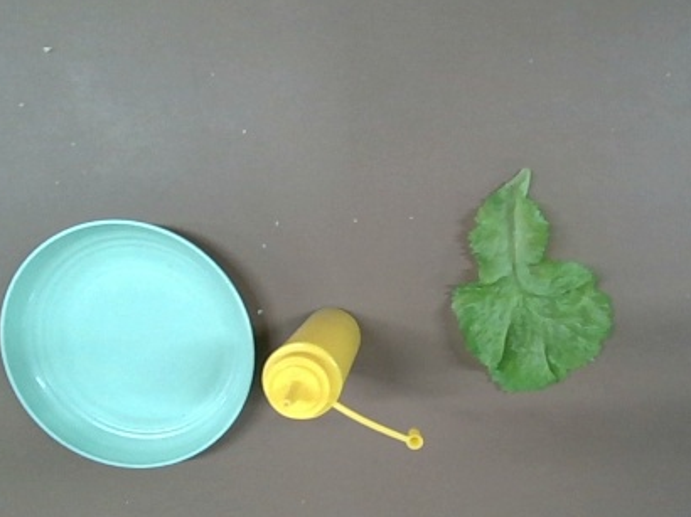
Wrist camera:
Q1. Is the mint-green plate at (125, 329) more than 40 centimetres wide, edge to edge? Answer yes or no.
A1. no

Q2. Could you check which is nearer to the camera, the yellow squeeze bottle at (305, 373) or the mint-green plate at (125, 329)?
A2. the yellow squeeze bottle

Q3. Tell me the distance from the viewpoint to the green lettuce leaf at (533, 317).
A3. 513 millimetres

